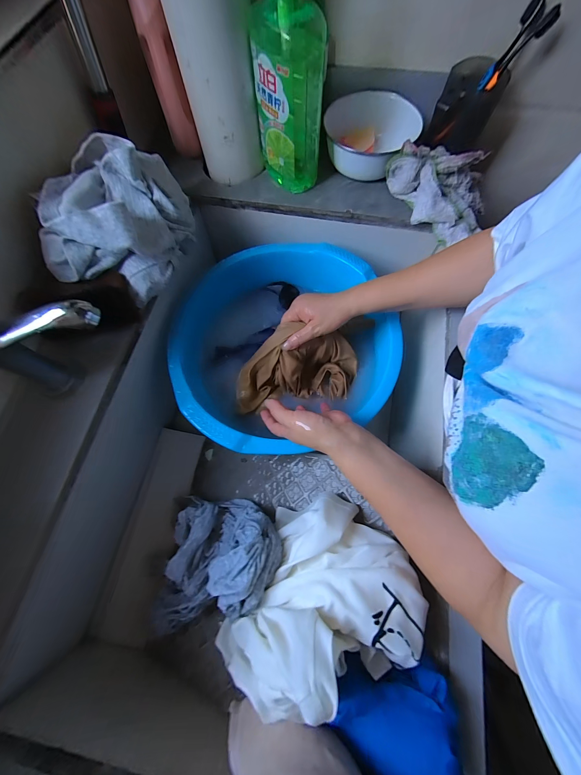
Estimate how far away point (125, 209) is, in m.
0.322
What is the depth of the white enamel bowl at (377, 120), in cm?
47.0
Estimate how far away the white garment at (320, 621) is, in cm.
27.8
